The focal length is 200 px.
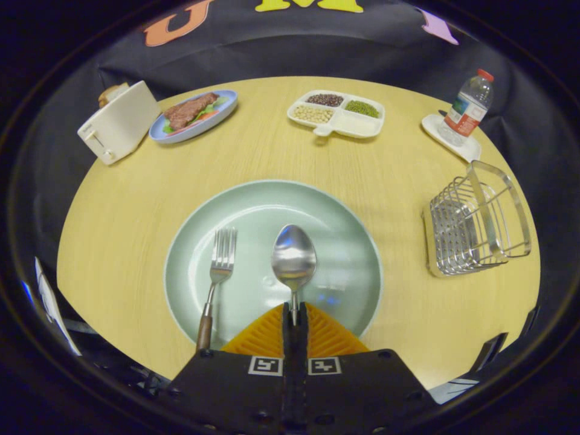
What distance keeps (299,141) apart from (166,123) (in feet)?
1.000

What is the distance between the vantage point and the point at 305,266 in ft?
0.524

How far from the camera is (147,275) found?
17.7 centimetres

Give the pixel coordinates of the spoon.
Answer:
(293, 260)

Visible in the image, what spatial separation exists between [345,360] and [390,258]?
14.1cm

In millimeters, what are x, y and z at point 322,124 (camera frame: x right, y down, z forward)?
(47, -162, 261)

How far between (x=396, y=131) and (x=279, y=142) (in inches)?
8.35

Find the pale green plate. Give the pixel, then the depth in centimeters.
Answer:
(344,224), 17.9 centimeters

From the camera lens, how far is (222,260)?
7.01 inches

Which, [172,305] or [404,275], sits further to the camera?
[404,275]

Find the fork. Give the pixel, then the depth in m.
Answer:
[217,275], 0.169 m

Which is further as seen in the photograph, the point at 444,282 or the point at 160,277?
the point at 160,277

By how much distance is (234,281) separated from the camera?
0.556 feet

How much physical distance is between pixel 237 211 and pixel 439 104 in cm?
66.1

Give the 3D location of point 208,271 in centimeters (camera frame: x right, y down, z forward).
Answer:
(-8.1, 6.0, 17.4)

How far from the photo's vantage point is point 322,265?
171 mm

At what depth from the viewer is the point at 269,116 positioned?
0.313 metres

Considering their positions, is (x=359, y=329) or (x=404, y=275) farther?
(x=404, y=275)

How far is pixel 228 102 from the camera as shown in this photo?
32.3cm

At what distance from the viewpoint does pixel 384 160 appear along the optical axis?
24.4 cm

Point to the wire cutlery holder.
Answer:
(475, 227)
